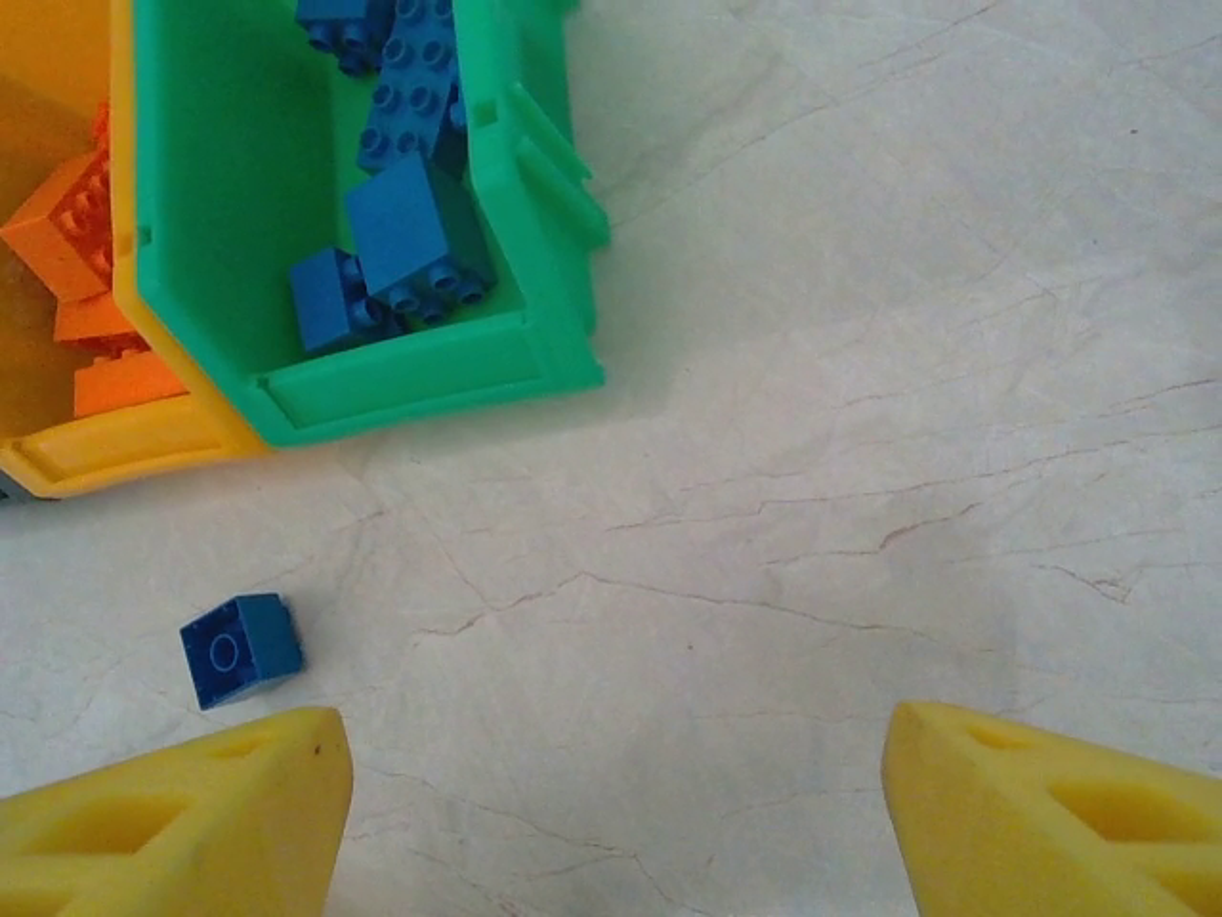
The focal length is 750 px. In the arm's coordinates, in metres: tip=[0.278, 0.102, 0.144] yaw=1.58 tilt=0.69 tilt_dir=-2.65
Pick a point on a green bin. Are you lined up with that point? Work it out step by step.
Green bin: pixel (382, 373)
Spot straight below the gripper: (780, 643)
Error right in the picture ≈ -0.106 m
Error up in the picture ≈ 0.080 m
Picture right, in the arm's axes = (cos(yaw), sin(yaw)) = (cos(1.58), sin(1.58)) = (-0.009, 1.000)
Picture up, in the arm's axes = (-sin(yaw), cos(yaw)) = (-1.000, -0.009)
Move = error right × picture right + error up × picture up = -0.106 × (-0.009, 1.000) + 0.080 × (-1.000, -0.009) = (-0.079, -0.107) m
Goal = tip + move = (0.278, 0.102) + (-0.079, -0.107) = (0.199, -0.005) m
Distance to move = √((-0.079)² + (-0.107)²) = 0.133 m
Lined up (within 0.02 m)? 0.133 ≥ 0.02, so no
